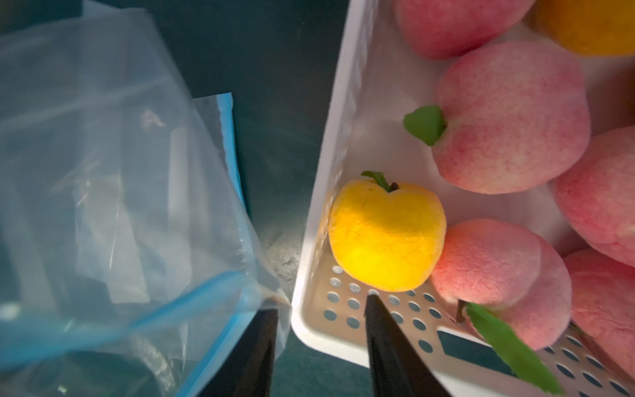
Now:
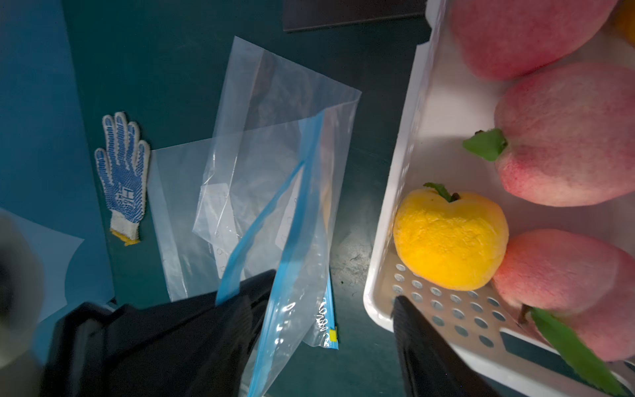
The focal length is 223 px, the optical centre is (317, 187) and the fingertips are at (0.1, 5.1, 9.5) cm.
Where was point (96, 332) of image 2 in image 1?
out of view
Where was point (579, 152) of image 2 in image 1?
[519, 131]
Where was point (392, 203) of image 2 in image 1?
[325, 195]
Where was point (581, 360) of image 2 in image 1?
[516, 356]
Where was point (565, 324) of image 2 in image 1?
[500, 318]
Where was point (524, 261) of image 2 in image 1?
[461, 253]
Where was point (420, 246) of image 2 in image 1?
[357, 244]
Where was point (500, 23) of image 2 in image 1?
out of view
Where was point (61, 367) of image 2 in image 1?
out of view
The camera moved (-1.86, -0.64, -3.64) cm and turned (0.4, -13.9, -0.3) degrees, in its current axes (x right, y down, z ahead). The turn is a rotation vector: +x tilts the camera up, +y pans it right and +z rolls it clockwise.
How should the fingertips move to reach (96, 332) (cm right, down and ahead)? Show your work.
Match in image 1: out of view, so can't triangulate
Depth ≈ 9.2 cm
Right of the camera ≈ -9.1 cm
Down from the camera ≈ 5.6 cm
From the fingertips = (right, down, depth) − fingertips = (-9.1, 5.6, 9.2) − (0.1, 5.1, 9.5) = (-9.2, 0.5, -0.3) cm
Between the fingers? no
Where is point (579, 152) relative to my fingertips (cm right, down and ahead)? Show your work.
Match in image 1: (519, 131)
Lens distortion: small
Without the rotation = (519, 131) rotated by (-0.4, 13.9, 0.3) degrees = (648, 116)
Shift in x = 648 − 579 = 69 px
Pixels from centre = 648 − 317 = 331 px
Depth = (focal length × move right − pixels from centre × move ahead) ÷ shift = (223 × (-1.86) − 331 × (-3.64)) ÷ 69 = (-414.78 − (-1204.84)) ÷ 69 = 790.06 ÷ 69 = 11.5 cm
Right of the camera ≈ 13.6 cm
Down from the camera ≈ -1.6 cm
From the fingertips = (right, down, depth) − fingertips = (13.6, -1.6, 11.5) − (0.1, 5.1, 9.5) = (13.5, -6.7, 2.0) cm
Between the fingers? no
